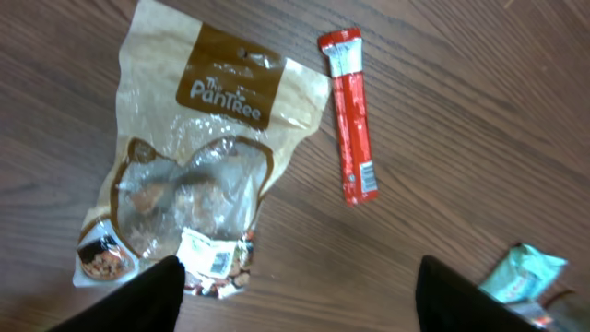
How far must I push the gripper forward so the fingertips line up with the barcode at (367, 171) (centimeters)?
Close to 18 cm.
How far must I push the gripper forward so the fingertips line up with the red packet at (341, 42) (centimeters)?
Close to 19 cm.
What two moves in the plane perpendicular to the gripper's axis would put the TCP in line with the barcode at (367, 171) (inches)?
The alignment correction needed for the barcode at (367, 171) in the gripper frame is 3 in to the right and 2 in down.
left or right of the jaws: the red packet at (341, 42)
Right, that's it.
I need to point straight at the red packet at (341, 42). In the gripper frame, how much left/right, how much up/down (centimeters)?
It's 4 cm to the right and 6 cm up in the gripper's frame.
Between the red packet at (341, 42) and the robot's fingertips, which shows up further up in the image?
In the image, the red packet at (341, 42) appears further up.
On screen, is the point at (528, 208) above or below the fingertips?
The point at (528, 208) appears above the fingertips in the photo.
